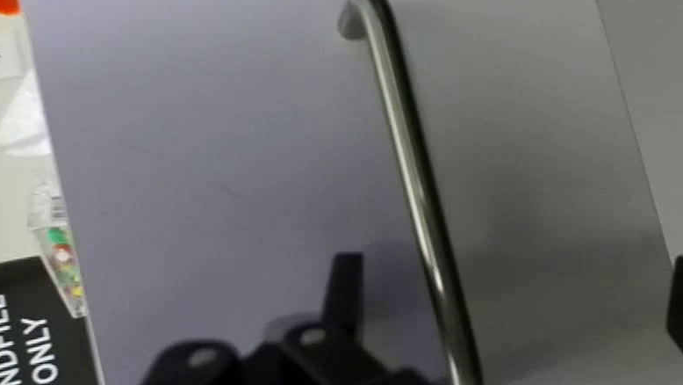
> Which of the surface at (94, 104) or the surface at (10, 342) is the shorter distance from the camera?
The surface at (94, 104).
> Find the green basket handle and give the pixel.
Not in the image.
